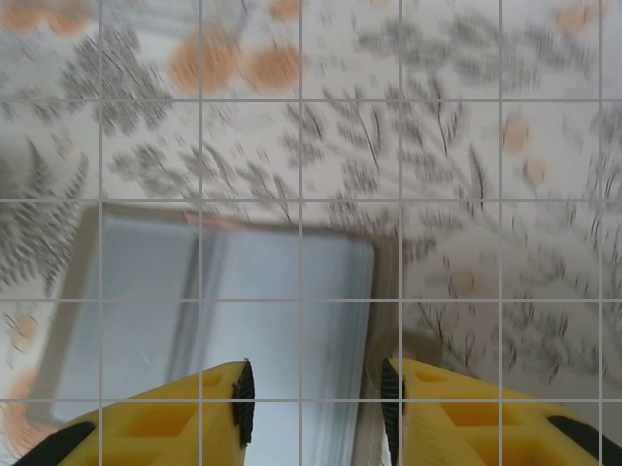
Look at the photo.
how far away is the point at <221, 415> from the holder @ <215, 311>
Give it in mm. 101 mm
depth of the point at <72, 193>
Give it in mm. 204 mm
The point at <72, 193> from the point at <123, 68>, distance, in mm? 78 mm
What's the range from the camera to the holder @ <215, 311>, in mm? 162 mm
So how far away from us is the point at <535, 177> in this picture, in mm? 157 mm
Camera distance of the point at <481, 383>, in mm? 74 mm
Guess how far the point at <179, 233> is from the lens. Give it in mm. 179 mm
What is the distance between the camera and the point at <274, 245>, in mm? 173 mm
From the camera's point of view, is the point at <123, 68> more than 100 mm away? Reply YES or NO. YES
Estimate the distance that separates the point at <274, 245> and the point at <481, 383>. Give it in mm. 113 mm
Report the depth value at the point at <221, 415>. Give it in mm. 65 mm
